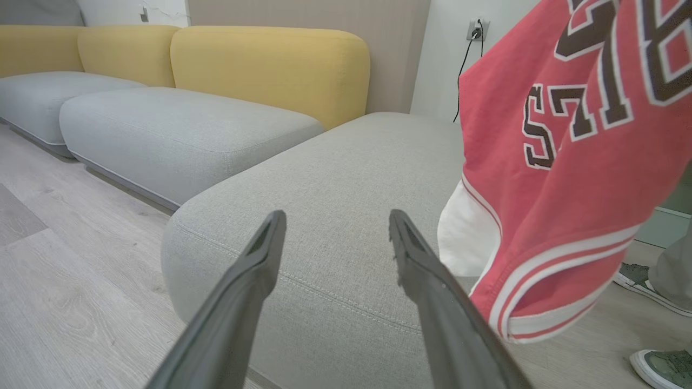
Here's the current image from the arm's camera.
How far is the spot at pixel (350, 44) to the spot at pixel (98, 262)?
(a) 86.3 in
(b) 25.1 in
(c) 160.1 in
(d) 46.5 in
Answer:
d
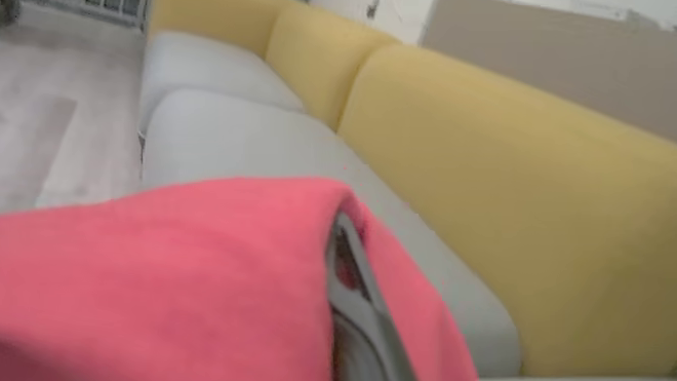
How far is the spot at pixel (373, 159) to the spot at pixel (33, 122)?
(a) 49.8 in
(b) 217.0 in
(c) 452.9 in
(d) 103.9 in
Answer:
a
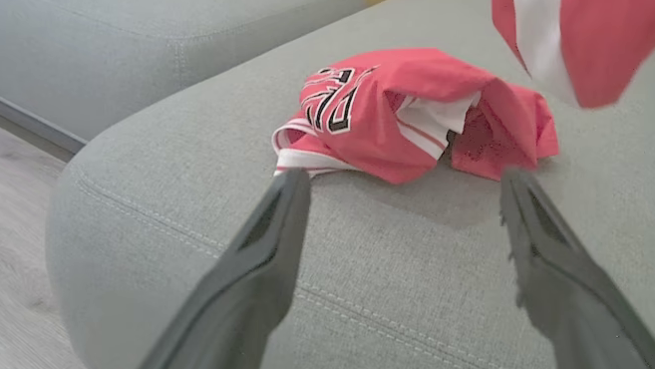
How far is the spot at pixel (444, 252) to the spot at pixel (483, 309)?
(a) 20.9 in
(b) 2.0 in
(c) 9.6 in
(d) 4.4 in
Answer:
b
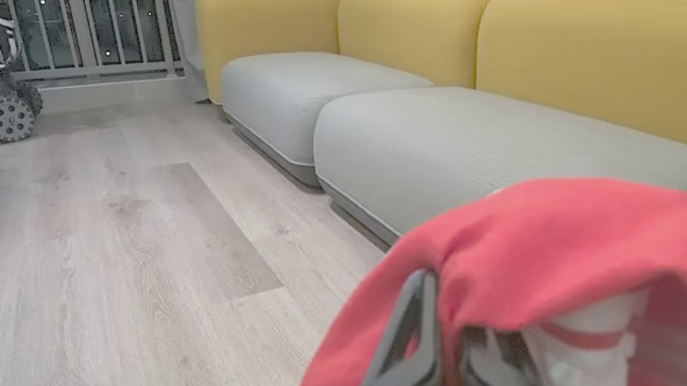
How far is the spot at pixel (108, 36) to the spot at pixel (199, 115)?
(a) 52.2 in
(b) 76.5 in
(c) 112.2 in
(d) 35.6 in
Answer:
d
